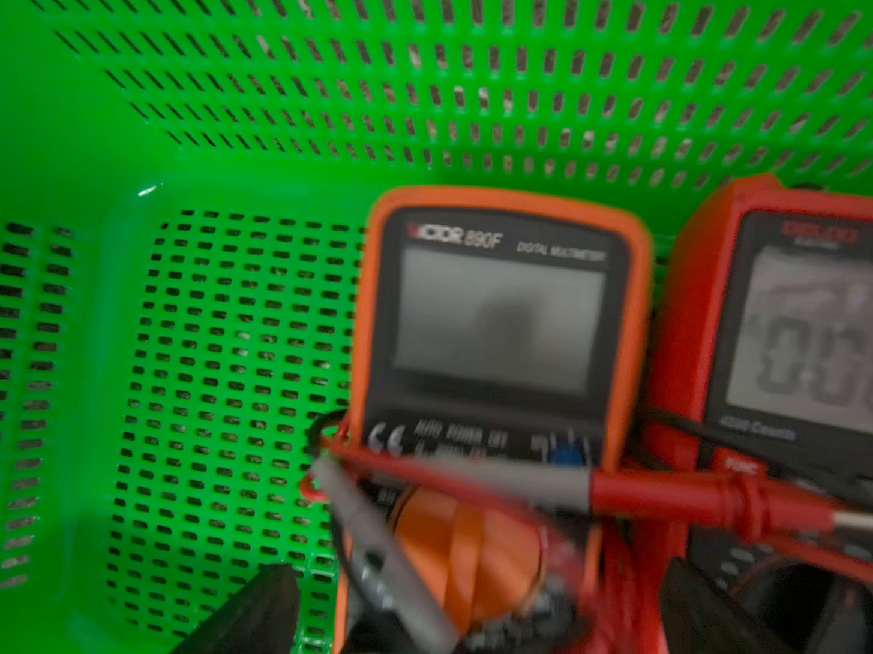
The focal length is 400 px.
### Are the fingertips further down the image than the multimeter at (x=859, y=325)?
yes

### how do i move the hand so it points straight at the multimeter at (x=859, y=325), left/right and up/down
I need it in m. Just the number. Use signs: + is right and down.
(+0.088, -0.052)

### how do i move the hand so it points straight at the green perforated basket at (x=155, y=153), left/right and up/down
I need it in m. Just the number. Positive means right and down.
(-0.128, -0.084)

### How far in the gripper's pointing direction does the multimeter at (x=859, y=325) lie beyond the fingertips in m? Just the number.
0.025

